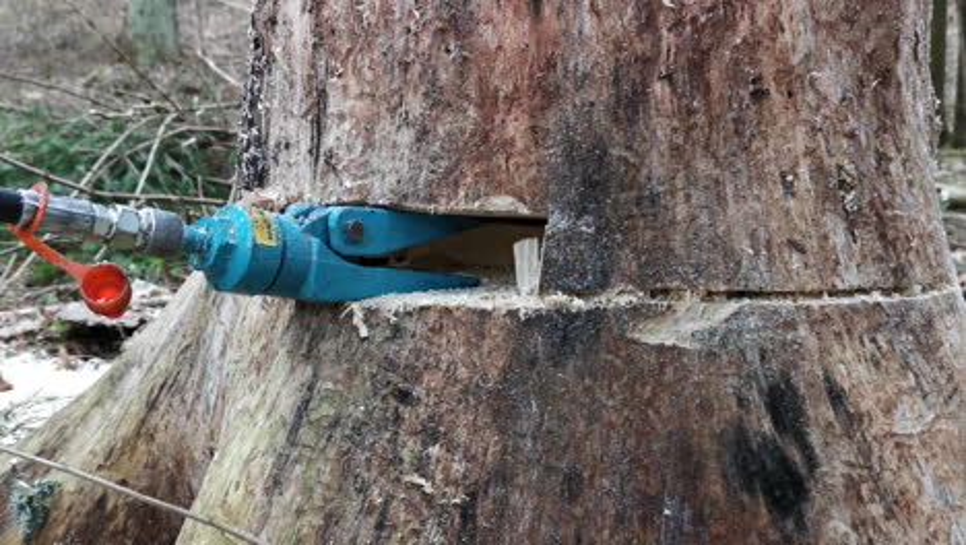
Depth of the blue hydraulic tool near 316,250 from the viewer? approximately 1.08 m
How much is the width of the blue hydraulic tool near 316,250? approximately 0.07 m
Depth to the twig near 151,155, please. approximately 2.44 m
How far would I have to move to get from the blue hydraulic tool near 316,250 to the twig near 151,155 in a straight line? approximately 1.44 m
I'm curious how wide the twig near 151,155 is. approximately 0.01 m
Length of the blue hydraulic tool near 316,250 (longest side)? approximately 0.22 m
